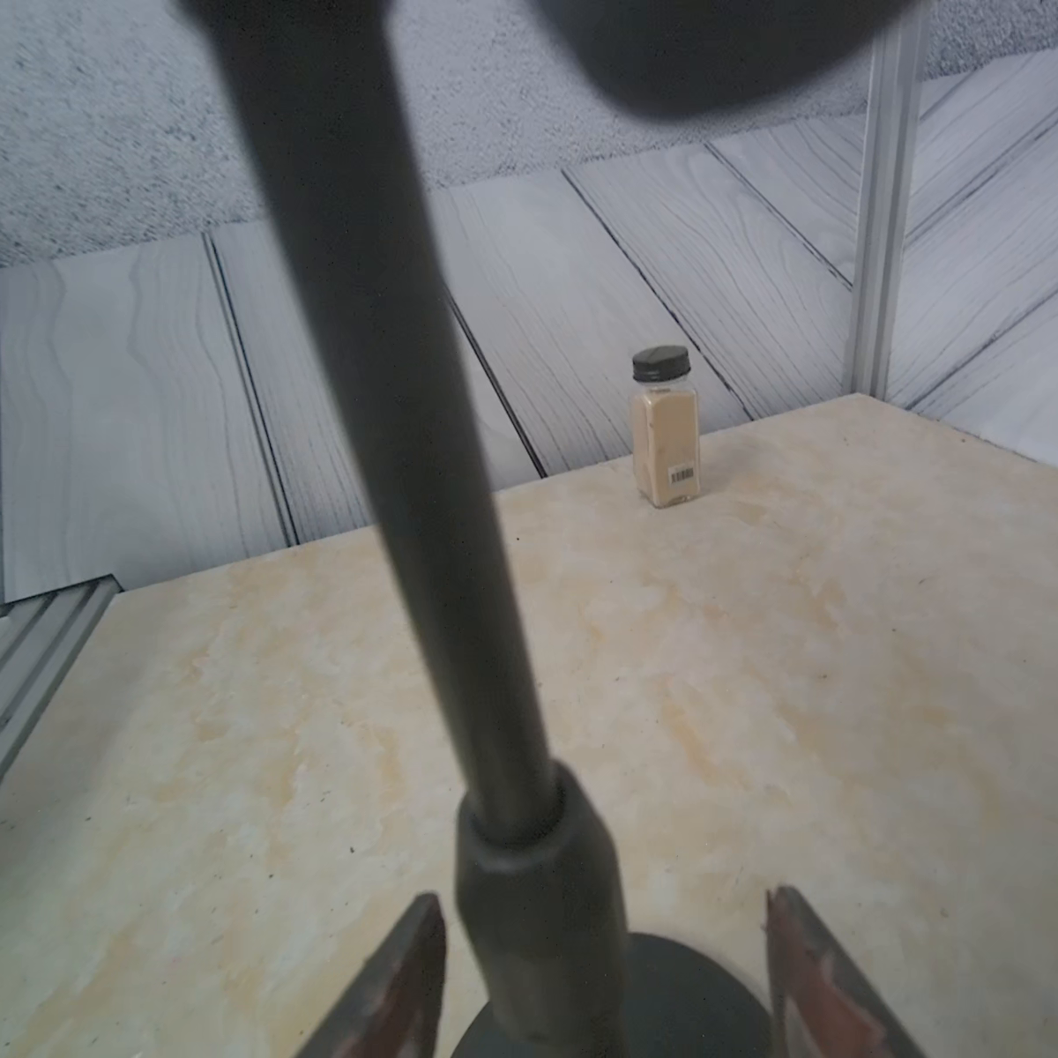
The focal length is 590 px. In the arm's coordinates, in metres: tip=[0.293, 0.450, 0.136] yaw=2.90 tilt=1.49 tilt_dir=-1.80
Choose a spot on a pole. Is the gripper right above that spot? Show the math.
Pole: pixel (413, 458)
Where the gripper would land: (612, 902)
Offset right in the picture ≈ -0.008 m
Offset up in the picture ≈ -0.010 m, ignoring height (the point only appears above the landing spot because of the viewpoint)
Picture right, in the arm's axes = (cos(yaw), sin(yaw)) = (cos(2.90), sin(2.90)) = (-0.971, 0.239)
Picture up, in the arm's axes = (-sin(yaw), cos(yaw)) = (-0.239, -0.971)
Move = offset right · picture right + offset up · picture up = -0.008 · (-0.971, 0.239) + (-0.010) · (-0.239, -0.971) = (0.010, 0.008) m
New position = tip + move = (0.293, 0.450) + (0.010, 0.008) = (0.303, 0.458) m
Length of the move = √(0.010² + 0.008²) = 0.013 m
Lined up (within 0.02 m)? 0.013 < 0.02, so yes
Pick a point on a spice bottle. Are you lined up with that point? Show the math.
Spice bottle: pixel (663, 431)
Where the gripper would land: (612, 902)
Offset right in the picture ≈ 0.031 m
Offset up in the picture ≈ 0.369 m
Picture right, in the arm's axes = (cos(yaw), sin(yaw)) = (cos(2.90), sin(2.90)) = (-0.971, 0.239)
Picture up, in the arm's axes = (-sin(yaw), cos(yaw)) = (-0.239, -0.971)
Move = offset right · picture right + offset up · picture up = 0.031 · (-0.971, 0.239) + 0.369 · (-0.239, -0.971) = (-0.118, -0.351) m
New position = tip + move = (0.293, 0.450) + (-0.118, -0.351) = (0.175, 0.099) m
Length of the move = √((-0.118)² + (-0.351)²) = 0.370 m
Lined up (within 0.02 m)? 0.370 ≥ 0.02, so no
